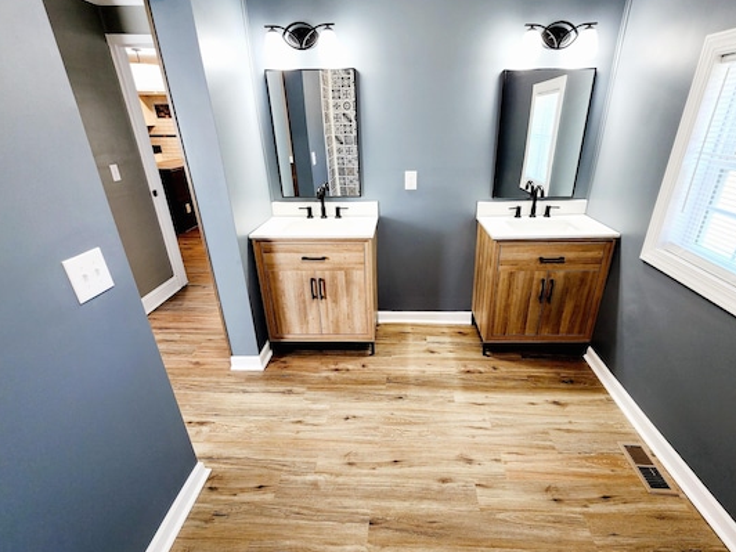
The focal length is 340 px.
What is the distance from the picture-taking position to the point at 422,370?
2.31m

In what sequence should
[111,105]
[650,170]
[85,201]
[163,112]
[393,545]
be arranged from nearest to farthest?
[85,201], [393,545], [650,170], [111,105], [163,112]

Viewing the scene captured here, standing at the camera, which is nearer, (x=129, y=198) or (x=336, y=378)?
(x=336, y=378)

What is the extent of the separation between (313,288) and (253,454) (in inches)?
39.2

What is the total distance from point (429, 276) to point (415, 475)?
149 centimetres

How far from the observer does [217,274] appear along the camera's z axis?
86.1 inches

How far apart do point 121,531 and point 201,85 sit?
1.88 meters

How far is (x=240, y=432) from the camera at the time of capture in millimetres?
1920

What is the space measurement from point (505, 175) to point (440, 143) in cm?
51

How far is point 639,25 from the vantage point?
188 cm

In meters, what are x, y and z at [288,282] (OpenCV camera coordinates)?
(-0.50, 0.05, 2.28)

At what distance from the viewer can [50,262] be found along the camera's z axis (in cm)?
96

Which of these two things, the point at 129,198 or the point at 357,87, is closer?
the point at 357,87

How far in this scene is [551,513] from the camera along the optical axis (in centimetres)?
139

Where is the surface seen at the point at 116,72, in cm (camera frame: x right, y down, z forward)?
(-193, -157, 290)

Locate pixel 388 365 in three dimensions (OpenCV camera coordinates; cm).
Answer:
(15, 63, 237)

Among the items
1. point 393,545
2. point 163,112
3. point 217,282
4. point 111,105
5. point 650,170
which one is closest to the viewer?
point 393,545

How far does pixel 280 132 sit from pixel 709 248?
2476 mm

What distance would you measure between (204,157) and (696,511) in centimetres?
286

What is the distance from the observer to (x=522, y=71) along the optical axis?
2.15m

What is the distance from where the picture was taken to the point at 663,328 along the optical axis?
1608 mm

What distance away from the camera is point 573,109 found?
86.6 inches
